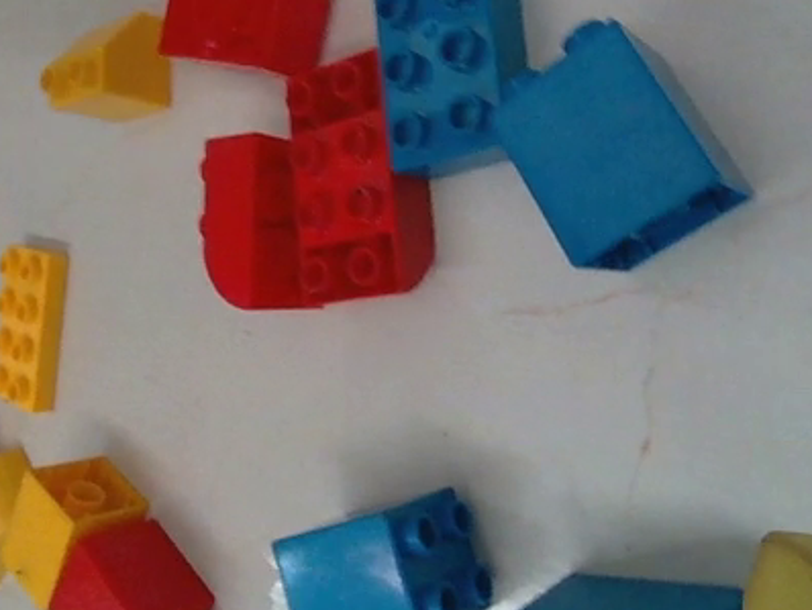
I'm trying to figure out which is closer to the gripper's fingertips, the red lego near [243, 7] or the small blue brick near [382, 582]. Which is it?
The small blue brick
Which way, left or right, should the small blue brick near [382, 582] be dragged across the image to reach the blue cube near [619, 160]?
Right
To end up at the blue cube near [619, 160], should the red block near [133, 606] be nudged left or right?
Right
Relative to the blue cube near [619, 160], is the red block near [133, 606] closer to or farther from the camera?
Farther
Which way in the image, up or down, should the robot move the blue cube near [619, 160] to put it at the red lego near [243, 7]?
Up
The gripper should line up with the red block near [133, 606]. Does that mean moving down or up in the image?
Down
